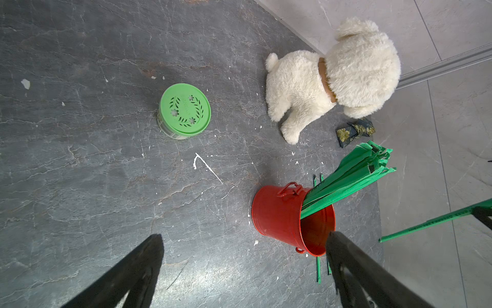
x, y, z in millimetres of the small dark floral pouch relative to the camera (x right, y down, z forward)? 382, -58, 576
Can you work out the 3D position of the green-lidded jar relative to the camera? Please use x right, y down, z forward and give the numbers in millimetres. -82, -40, 228
xyz of the white plush dog relative to the camera, in millimetres, axes x right, y down, z forward. 181, -106, 280
